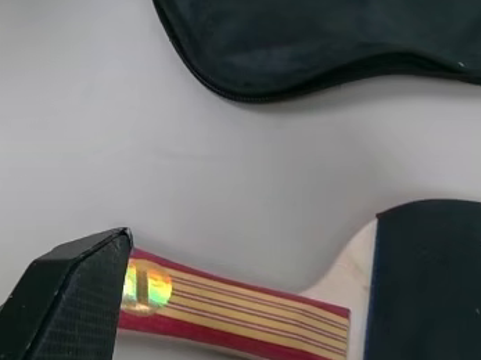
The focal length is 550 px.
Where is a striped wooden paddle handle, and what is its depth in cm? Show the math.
Pixel: (176, 301)
Opposite edges: (228, 350), (243, 283)
Span in pixels = √((243 − 228)² + (350 − 283)²) = 69 px
True span ≈ 2.3 cm
Distance from the camera = focal length × true span ÷ span in pixels = 550 × 2.3 ÷ 69 = 18.3 cm
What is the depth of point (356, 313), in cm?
19.6
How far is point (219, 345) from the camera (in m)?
0.18
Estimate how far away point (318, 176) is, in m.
0.24
